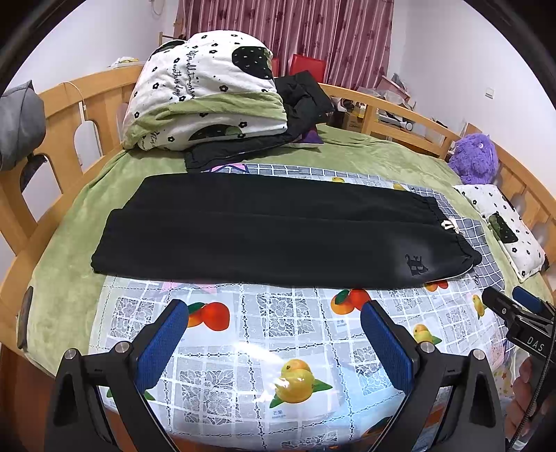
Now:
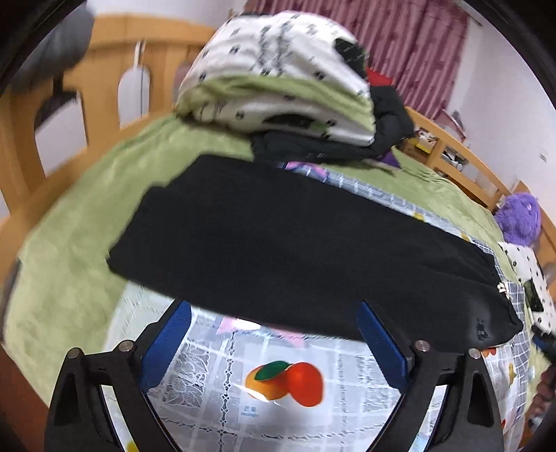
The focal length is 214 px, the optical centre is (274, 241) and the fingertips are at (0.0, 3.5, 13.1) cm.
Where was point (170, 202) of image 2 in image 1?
[126, 218]
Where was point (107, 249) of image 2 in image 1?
[90, 258]
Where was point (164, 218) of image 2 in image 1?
[123, 229]
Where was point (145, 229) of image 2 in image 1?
[112, 240]
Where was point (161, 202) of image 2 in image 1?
[120, 219]
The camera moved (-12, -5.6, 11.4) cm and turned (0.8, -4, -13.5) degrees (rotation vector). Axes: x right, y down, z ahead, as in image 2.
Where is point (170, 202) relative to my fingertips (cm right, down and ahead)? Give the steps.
In image 1: (126, 218)
Lens distortion: too large to triangulate
Estimated depth ≈ 28.6 cm
Right of the camera ≈ -15.4 cm
Down from the camera ≈ -5.8 cm
From the fingertips = (right, down, depth) − fingertips = (-15.4, -5.8, 28.6) − (0.0, 3.5, 13.1) = (-15.4, -9.3, 15.5) cm
Between the fingers? no
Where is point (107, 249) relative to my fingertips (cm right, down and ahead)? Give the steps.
In image 1: (90, 258)
Lens distortion: too large to triangulate
Estimated depth ≈ 24.1 cm
Right of the camera ≈ -24.3 cm
Down from the camera ≈ 1.1 cm
From the fingertips = (right, down, depth) − fingertips = (-24.3, 1.1, 24.1) − (0.0, 3.5, 13.1) = (-24.3, -2.4, 11.0) cm
Between the fingers? no
